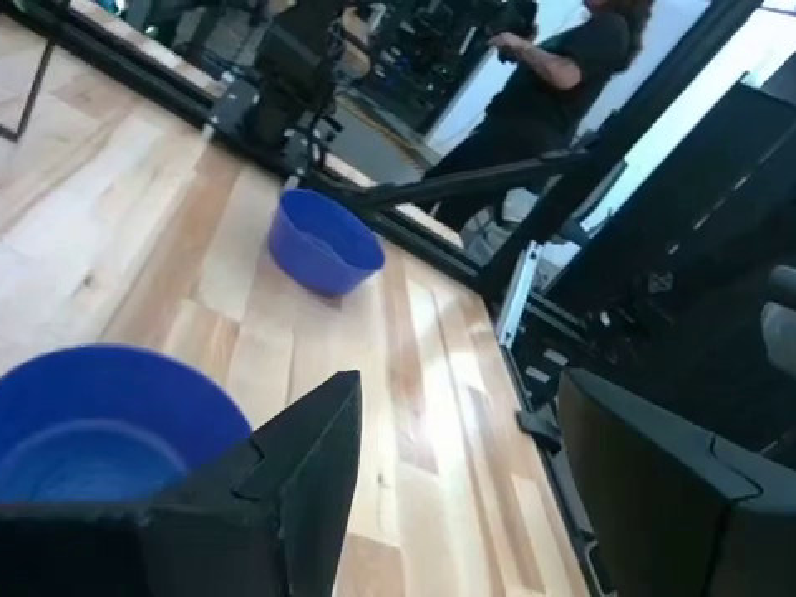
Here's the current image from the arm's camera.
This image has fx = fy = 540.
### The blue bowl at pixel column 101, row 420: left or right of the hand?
Left, that's it.

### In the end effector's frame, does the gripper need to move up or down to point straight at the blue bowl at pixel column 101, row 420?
Move down.

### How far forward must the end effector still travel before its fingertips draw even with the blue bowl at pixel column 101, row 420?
14.0 cm ahead.

